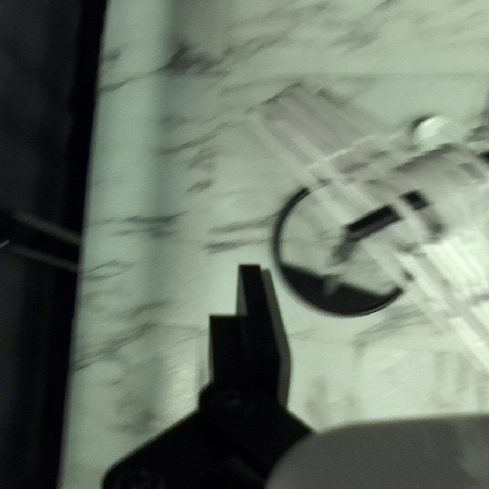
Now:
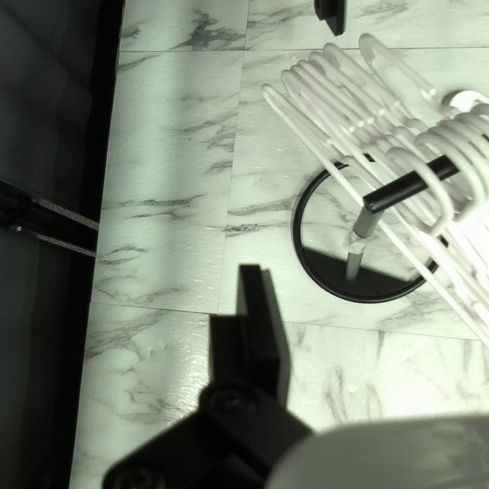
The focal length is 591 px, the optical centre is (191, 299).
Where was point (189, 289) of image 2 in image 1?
[171, 304]
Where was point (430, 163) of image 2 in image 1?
[406, 195]
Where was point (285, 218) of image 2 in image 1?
[265, 235]
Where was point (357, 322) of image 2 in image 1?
[336, 335]
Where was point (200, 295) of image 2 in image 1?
[182, 310]
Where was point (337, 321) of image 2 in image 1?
[317, 334]
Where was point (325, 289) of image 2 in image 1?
[305, 303]
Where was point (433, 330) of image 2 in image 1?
[408, 343]
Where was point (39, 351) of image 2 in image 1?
[22, 367]
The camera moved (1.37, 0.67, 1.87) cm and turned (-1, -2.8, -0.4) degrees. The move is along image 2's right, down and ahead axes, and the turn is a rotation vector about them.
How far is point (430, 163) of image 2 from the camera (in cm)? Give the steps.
In image 1: (406, 195)
Lens distortion: small
Without the rotation = (406, 195) rotated by (1, 2.8, 0.4) degrees = (441, 184)
Disparity in y = 184 - 163 = 21 px
Pixels from centre = 184 - 299 = -115 px
Depth = (focal length · move down - pixels from centre · move ahead) / disparity = (591 · 0.67 - (-115) · 1.87) / 21 = (395.97 - (-215.05)) / 21 = 611.02 / 21 = 29.1 cm
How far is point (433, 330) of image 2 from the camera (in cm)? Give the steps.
In image 1: (408, 343)
Lens distortion: small
Without the rotation = (408, 343) rotated by (1, 2.8, 0.4) degrees = (441, 335)
Disparity in x = 441 - 433 = 8 px, too small to triangulate
Estimated depth ≈ 60.7 cm
